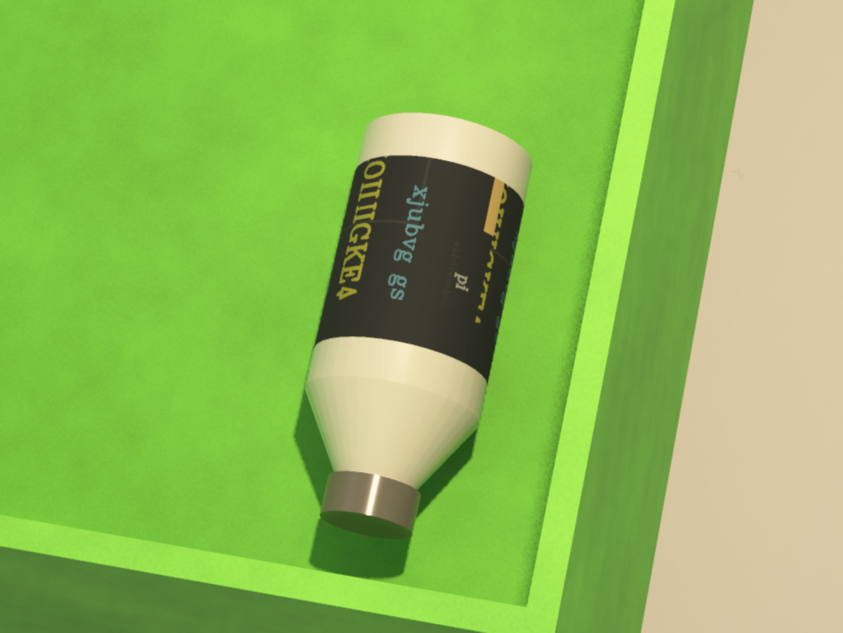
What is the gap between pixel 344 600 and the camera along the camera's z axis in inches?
20.74

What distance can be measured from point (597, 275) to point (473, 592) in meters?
0.225

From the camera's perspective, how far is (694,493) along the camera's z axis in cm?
75.0

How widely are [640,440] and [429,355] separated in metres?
0.097

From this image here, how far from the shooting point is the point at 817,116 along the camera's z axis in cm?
78.8

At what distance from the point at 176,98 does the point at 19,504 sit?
155mm

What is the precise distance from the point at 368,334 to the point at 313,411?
0.035 meters

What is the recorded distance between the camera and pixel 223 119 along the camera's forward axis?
2.677ft

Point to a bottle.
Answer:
(413, 311)

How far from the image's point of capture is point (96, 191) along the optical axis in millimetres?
813

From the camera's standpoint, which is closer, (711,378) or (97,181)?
(711,378)

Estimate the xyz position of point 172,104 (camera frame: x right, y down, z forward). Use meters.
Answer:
(-0.089, -0.075, 0.821)

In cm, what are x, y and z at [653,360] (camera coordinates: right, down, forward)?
(6.5, 1.2, 64.7)

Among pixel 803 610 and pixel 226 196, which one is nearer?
pixel 803 610

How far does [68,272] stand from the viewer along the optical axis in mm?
804

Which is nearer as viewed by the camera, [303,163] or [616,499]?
[616,499]

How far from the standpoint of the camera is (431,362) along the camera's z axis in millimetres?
718

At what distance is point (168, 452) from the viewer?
30.58 inches
